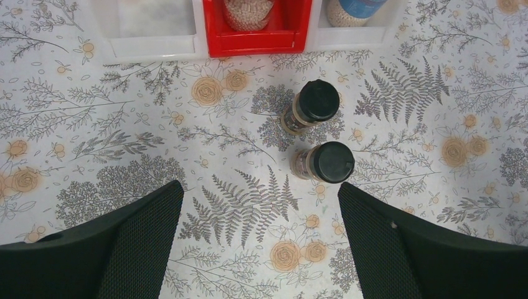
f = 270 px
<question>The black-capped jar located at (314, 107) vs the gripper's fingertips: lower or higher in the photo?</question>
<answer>Higher.</answer>
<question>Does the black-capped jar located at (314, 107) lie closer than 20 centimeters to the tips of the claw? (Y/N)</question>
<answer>Y.</answer>
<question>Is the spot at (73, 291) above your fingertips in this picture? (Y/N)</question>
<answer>N.</answer>
